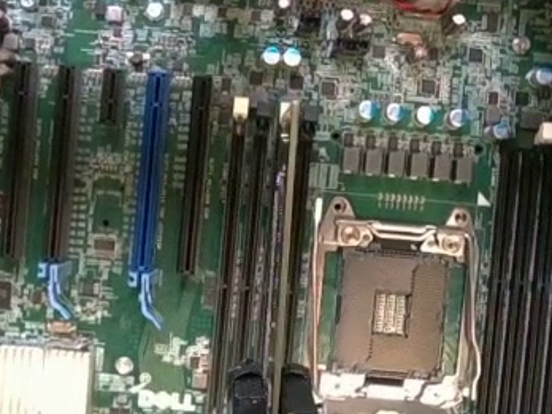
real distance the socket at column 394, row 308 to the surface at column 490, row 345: 47 mm
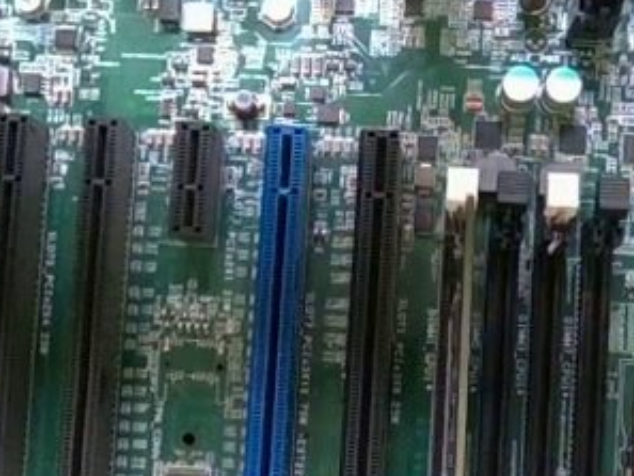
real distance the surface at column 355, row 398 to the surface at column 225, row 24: 92 mm
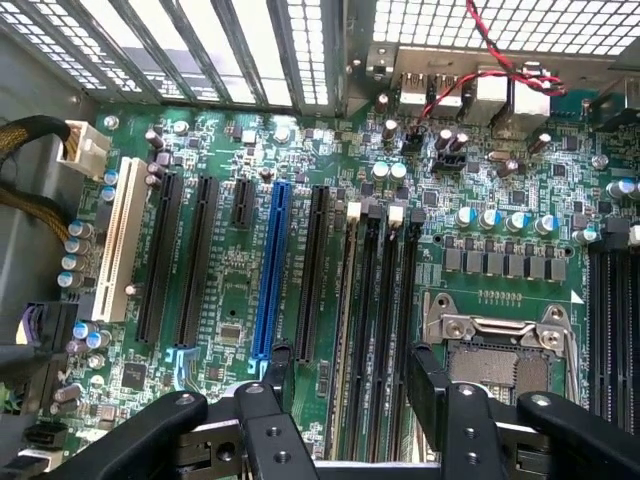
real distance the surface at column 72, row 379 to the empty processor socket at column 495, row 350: 218 mm
